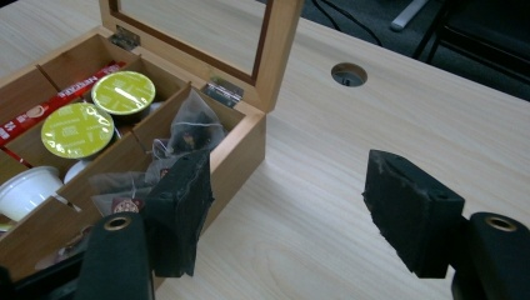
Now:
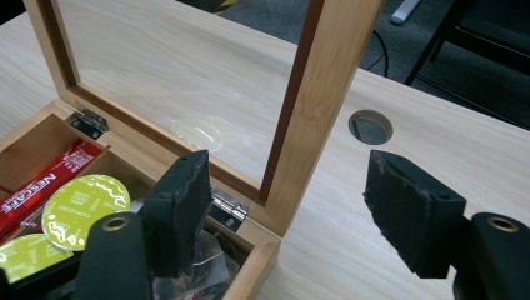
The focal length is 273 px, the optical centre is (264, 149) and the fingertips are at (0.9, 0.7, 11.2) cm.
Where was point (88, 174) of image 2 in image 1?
[124, 70]
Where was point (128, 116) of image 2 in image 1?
[157, 32]
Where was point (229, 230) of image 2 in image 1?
[228, 108]
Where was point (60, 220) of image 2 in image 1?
[105, 94]
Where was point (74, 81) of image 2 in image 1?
[116, 9]
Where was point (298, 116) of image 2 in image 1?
out of view
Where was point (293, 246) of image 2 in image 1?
[277, 150]
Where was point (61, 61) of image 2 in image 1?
out of view
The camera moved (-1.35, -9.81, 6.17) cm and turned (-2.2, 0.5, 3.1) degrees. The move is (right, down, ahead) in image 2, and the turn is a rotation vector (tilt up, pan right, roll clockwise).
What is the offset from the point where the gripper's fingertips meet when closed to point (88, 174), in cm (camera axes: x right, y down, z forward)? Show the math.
In image 1: (124, 70)
Lens distortion: small
With the camera's turn undone = (124, 70) rotated by (2.2, -0.5, -3.1) degrees = (115, 66)
Parallax in y = 66 − 174 = -108 px
Pixels from centre = 66 − 149 = -83 px
Depth = (focal length × move down − pixels from centre × move ahead) ÷ parallax = (273 × (-9.81) − (-83) × 6.17) ÷ (-108) = (-2678.13 − (-512.11)) ÷ (-108) = -2166.02 ÷ (-108) = 20.1 cm
Right of the camera = (x − centre x) × depth ÷ focal length = (88 − 264) × 20.1 ÷ 273 = -13.0 cm
Down from the camera = (y − centre y) × depth ÷ focal length = (174 − 149) × 20.1 ÷ 273 = 1.8 cm
Offset = (right, down, depth) − fingertips = (-13.0, 1.8, 20.1) − (0.9, 0.7, 11.2) = (-13.9, 1.1, 8.9) cm
Between the fingers? no
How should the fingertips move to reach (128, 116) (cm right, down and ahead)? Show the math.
In image 1: (157, 32)
Lens distortion: small
With the camera's turn undone = (157, 32) rotated by (2.2, -0.5, -3.1) degrees = (146, 25)
Parallax in y = 25 − 116 = -91 px
Pixels from centre = 25 − 149 = -124 px
Depth = (focal length × move down − pixels from centre × move ahead) ÷ parallax = (273 × (-9.81) − (-124) × 6.17) ÷ (-91) = (-2678.13 − (-765.08)) ÷ (-91) = -1913.05 ÷ (-91) = 21.0 cm
Right of the camera = (x − centre x) × depth ÷ focal length = (128 − 264) × 21.0 ÷ 273 = -10.5 cm
Down from the camera = (y − centre y) × depth ÷ focal length = (116 − 149) × 21.0 ÷ 273 = -2.5 cm
Offset = (right, down, depth) − fingertips = (-10.5, -2.5, 21.0) − (0.9, 0.7, 11.2) = (-11.4, -3.2, 9.8) cm
Between the fingers? no
